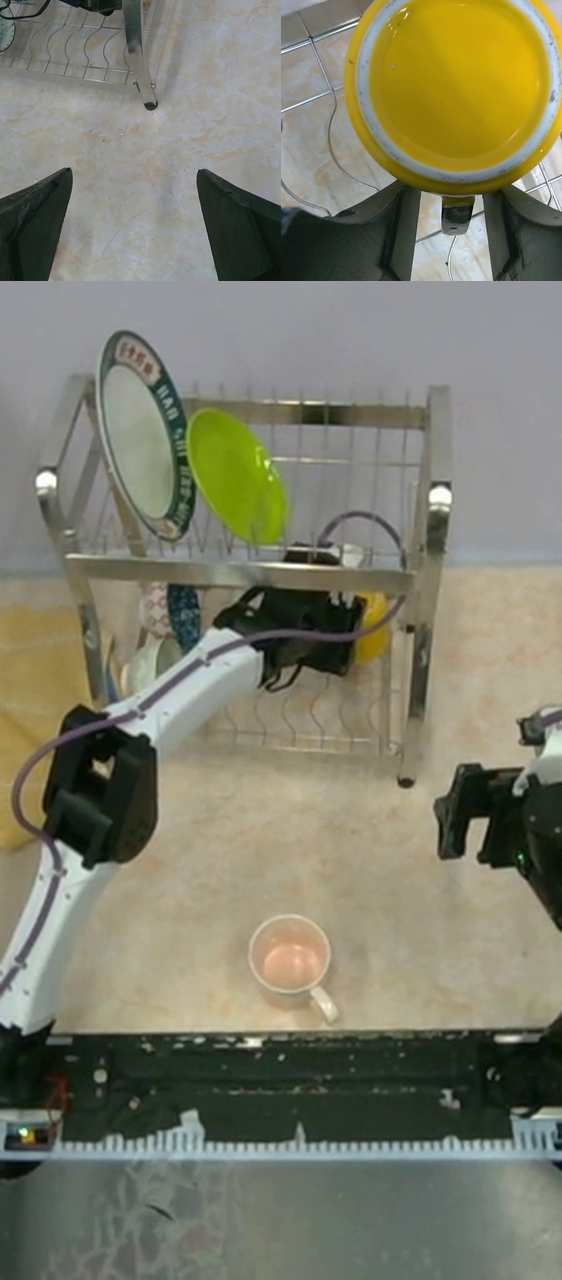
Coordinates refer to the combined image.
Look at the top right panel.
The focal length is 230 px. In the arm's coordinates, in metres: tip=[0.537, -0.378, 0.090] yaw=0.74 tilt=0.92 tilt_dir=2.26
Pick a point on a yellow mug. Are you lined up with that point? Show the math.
Yellow mug: pixel (459, 88)
Spot straight below the gripper: (452, 170)
Gap right in the image ≈ 0.000 m
Gap up in the image ≈ 0.037 m
Image right, in the arm's axes = (cos(yaw), sin(yaw)) = (cos(0.74), sin(0.74)) = (0.738, 0.674)
Image up, in the arm's axes = (-sin(yaw), cos(yaw)) = (-0.674, 0.738)
Move = gap right * image right + gap up * image up = 0.000 * (0.738, 0.674) + 0.037 * (-0.674, 0.738) = (-0.025, 0.027) m
Target = tip + move = (0.537, -0.378) + (-0.025, 0.027) = (0.512, -0.351) m
Length of the move = sqrt((-0.025)^2 + 0.027^2) = 0.037 m
Lined up (within 0.02 m)? 0.037 >= 0.02, so no
